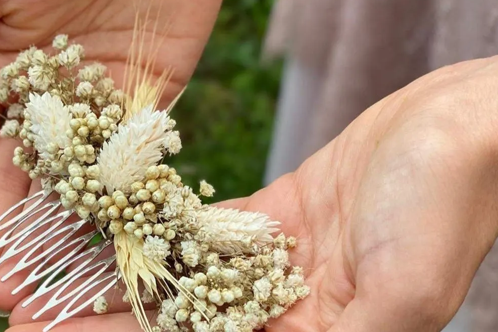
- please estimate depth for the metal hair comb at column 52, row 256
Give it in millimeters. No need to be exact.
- 398 mm
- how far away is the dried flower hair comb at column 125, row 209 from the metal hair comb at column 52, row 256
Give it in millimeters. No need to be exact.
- 33 mm
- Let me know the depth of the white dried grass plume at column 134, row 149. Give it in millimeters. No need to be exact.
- 384 mm
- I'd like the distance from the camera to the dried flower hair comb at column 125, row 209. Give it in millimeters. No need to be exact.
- 385 mm
